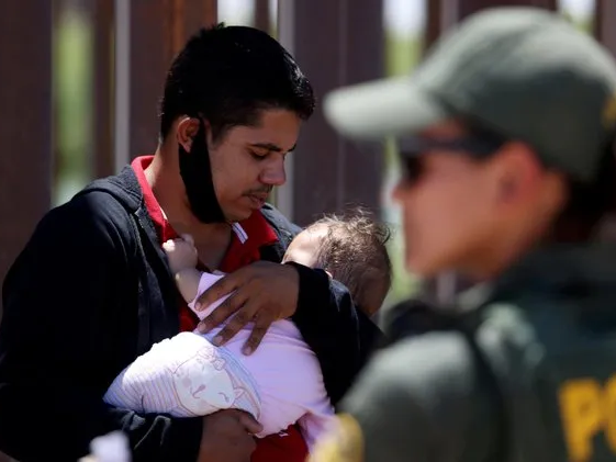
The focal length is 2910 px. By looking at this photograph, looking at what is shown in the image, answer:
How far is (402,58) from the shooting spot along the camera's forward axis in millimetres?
9444

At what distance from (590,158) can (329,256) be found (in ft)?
11.6

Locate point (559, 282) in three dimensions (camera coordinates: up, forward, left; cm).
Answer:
(-6, 340, -29)

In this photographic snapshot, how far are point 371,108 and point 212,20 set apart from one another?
18.2 ft

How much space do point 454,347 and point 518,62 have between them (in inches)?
13.6

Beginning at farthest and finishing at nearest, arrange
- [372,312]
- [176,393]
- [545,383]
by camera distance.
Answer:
[372,312] → [176,393] → [545,383]

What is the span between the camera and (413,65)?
9413 millimetres

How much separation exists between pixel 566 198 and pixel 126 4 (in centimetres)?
570

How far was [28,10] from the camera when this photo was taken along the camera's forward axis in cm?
880

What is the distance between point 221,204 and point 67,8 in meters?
2.46

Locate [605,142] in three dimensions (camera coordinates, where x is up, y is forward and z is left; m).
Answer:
(0.10, 3.39, -0.35)

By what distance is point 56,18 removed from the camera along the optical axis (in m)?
8.86

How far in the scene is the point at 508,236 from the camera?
344cm

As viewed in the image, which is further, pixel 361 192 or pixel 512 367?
pixel 361 192

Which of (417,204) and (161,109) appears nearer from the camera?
(417,204)

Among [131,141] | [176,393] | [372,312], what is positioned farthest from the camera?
[131,141]

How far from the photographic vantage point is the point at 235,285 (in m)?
6.23

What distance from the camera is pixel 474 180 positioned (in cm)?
341

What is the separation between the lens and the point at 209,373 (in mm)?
5926

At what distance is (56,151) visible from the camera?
8.85 m

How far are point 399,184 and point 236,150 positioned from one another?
300 centimetres

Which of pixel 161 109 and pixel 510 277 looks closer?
pixel 510 277

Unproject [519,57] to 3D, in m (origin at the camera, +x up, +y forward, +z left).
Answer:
(0.20, 3.37, -0.25)
